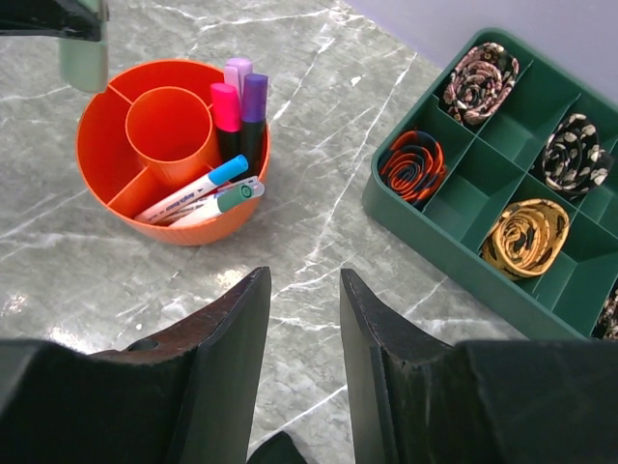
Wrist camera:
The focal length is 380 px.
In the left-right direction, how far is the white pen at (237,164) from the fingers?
54 mm to the left
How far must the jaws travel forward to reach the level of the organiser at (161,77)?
Around 227 mm
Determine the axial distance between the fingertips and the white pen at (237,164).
Around 135 mm
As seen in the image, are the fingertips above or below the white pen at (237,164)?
Below
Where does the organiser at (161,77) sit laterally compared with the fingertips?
130 mm to the left
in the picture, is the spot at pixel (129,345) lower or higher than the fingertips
Lower
